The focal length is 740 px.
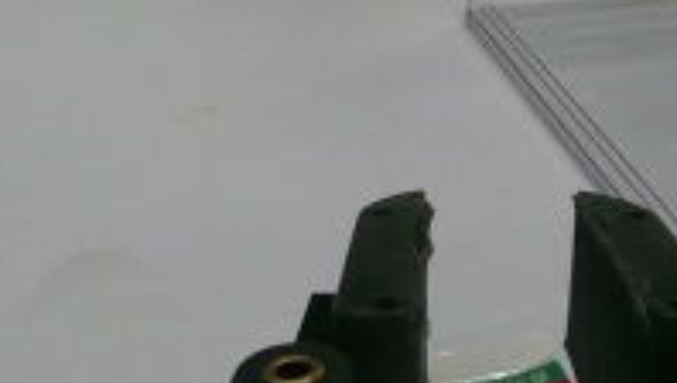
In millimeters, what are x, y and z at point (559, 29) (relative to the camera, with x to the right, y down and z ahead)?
(85, -62, 279)

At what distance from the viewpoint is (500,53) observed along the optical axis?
275 millimetres

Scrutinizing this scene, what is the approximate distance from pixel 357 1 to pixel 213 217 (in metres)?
0.134

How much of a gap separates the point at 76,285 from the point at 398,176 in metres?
0.096

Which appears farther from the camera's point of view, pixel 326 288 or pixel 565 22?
pixel 565 22

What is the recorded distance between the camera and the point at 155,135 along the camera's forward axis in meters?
0.241

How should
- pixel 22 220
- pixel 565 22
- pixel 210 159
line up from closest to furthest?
pixel 22 220 → pixel 210 159 → pixel 565 22

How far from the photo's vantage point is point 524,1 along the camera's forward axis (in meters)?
0.271

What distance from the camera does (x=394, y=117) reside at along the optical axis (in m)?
0.253

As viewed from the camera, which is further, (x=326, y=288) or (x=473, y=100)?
(x=473, y=100)

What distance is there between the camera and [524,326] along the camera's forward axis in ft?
0.623

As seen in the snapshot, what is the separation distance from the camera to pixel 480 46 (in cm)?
29.0

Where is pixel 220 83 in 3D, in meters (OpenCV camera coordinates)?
(-0.039, -0.037, 0.263)

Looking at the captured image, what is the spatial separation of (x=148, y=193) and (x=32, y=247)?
0.034 metres

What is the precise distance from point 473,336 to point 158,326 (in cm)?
7.8

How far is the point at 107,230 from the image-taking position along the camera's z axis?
0.210m

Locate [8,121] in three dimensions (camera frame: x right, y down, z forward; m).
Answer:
(-0.100, -0.021, 0.243)

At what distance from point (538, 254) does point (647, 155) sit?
0.177 feet

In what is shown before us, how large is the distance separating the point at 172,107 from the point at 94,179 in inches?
1.54

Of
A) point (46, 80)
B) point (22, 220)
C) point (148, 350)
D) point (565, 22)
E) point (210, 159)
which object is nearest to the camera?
point (148, 350)

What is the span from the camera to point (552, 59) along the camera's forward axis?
0.267 meters

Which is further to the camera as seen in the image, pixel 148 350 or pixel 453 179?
pixel 453 179

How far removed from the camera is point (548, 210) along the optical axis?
22.3cm
